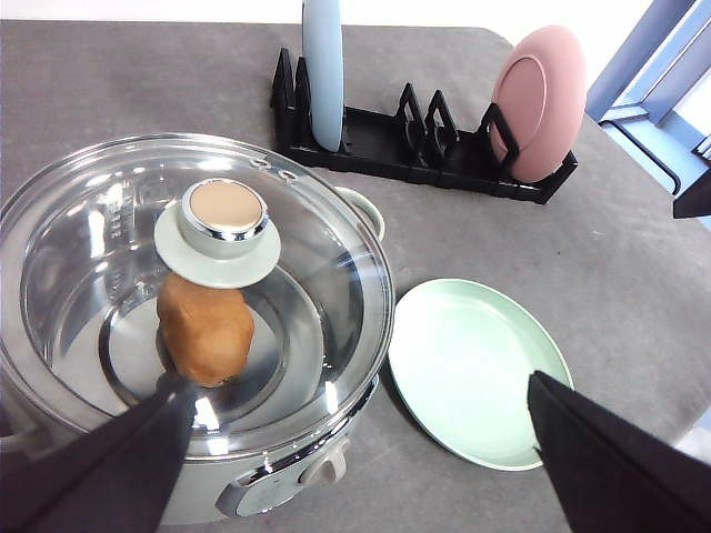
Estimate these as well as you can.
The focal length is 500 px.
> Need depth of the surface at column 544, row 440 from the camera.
Close to 4.6 in.
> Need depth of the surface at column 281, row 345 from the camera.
Close to 17.0 in.
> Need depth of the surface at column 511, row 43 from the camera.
Close to 44.6 in.
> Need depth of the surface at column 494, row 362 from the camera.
Close to 21.1 in.
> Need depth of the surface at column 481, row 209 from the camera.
Close to 27.5 in.
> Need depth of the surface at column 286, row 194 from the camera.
Close to 15.3 in.
